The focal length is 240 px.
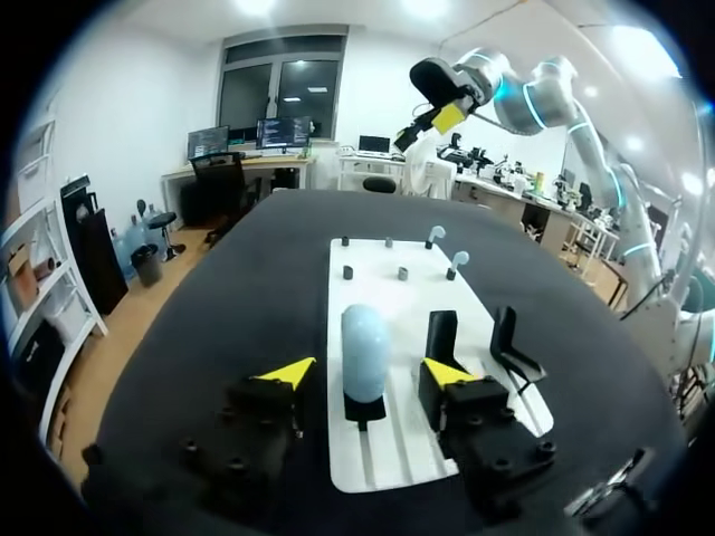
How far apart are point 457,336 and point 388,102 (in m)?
2.743

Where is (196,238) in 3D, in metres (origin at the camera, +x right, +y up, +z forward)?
(-1.690, 0.339, 1.847)

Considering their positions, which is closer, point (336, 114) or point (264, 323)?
point (264, 323)

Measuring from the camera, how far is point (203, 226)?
207.5cm

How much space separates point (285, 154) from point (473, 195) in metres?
1.714

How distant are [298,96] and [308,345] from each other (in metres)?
2.926

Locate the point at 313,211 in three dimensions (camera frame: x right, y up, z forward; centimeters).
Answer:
(-10.9, 12.3, 45.3)

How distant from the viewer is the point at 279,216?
0.418m

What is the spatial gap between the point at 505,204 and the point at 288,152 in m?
1.968

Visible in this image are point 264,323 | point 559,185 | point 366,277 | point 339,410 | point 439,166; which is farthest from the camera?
point 559,185

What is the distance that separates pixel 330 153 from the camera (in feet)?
7.255

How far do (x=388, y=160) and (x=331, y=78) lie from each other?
1.385 metres

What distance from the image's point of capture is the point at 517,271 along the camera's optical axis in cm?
31.7

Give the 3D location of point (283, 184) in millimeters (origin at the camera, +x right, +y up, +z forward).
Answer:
(-768, 800, 1933)

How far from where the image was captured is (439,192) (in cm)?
116.3

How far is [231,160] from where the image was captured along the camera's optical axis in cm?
134.1

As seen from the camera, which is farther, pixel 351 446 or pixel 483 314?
pixel 483 314

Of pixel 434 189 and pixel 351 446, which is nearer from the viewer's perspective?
pixel 351 446

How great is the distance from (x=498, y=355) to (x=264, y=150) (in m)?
2.495

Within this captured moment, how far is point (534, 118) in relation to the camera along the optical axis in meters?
0.275

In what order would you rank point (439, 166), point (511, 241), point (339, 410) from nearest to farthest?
point (339, 410) → point (511, 241) → point (439, 166)

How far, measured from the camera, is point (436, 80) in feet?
0.822

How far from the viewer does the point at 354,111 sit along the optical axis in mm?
2150
